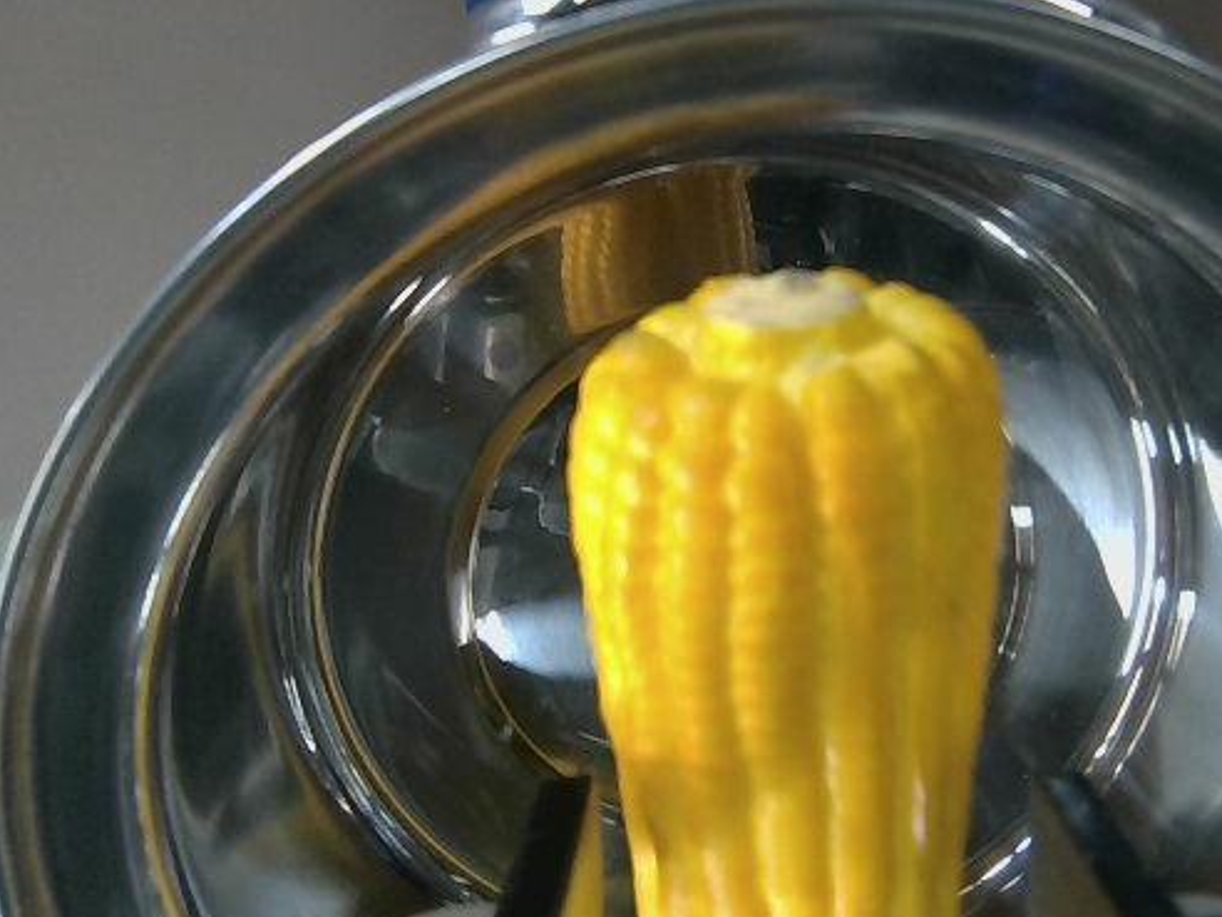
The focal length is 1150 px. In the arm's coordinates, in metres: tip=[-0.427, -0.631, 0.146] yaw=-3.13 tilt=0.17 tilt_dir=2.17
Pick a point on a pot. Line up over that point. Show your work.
Pot: at (284, 689)
Where the gripper would land: (808, 834)
Gap right in the image ≈ -0.090 m
Gap up in the image ≈ -0.007 m (measured parallel to the ground, though from here the point appears above the landing spot)
Image right, in the arm's axes = (cos(yaw), sin(yaw)) = (cos(-3.13), sin(-3.13)) = (-1.000, -0.012)
Image up, in the arm's axes = (-sin(yaw), cos(yaw)) = (0.012, -1.000)
Move = gap right * image right + gap up * image up = -0.090 * (-1.000, -0.012) + (-0.007) * (0.012, -1.000) = (0.090, 0.008) m
New position = tip + move = (-0.427, -0.631) + (0.090, 0.008) = (-0.337, -0.623) m
Length of the move = sqrt(0.090^2 + 0.008^2) = 0.090 m
Lined up before moving (within 0.02 m)? 0.090 >= 0.02, so no
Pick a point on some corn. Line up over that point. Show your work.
Corn: at (788, 441)
Where the gripper would land: (808, 834)
Gap right in the image ≈ -0.003 m
Gap up in the image ≈ 0.058 m
Image right, in the arm's axes = (cos(yaw), sin(yaw)) = (cos(-3.13), sin(-3.13)) = (-1.000, -0.012)
Image up, in the arm's axes = (-sin(yaw), cos(yaw)) = (0.012, -1.000)
Move = gap right * image right + gap up * image up = -0.003 * (-1.000, -0.012) + 0.058 * (0.012, -1.000) = (0.004, -0.058) m
New position = tip + move = (-0.427, -0.631) + (0.004, -0.058) = (-0.423, -0.689) m
Length of the move = sqrt(0.004^2 + (-0.058)^2) = 0.058 m
Lined up before moving (within 0.02 m)? 0.058 >= 0.02, so no
